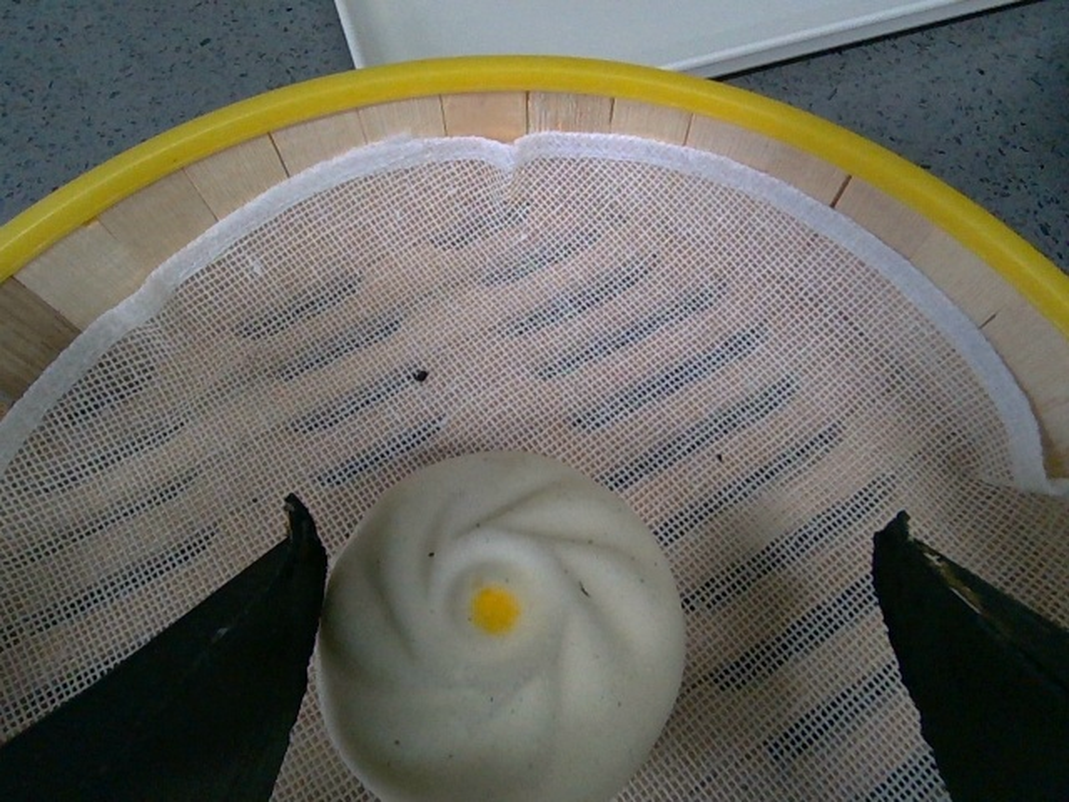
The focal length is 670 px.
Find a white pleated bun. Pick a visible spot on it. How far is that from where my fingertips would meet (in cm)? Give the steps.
Where the fingertips would meet: pixel (592, 551), depth ~ 10.2 cm
White pleated bun: pixel (498, 622), depth ~ 8.6 cm
Forward = object depth - fingertip depth = 8.6 - 10.2 = -1.6 cm
Right of the fingertips ~ -1.3 cm
Down from the fingertips ~ 0.6 cm
Distance = sqrt(forward**2 + right**2 + down**2) = sqrt((-1.6)**2 + (-1.3)**2 + 0.6**2) = 2.1 cm
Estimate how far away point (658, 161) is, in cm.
14.0
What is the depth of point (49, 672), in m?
0.11
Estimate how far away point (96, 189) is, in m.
0.12
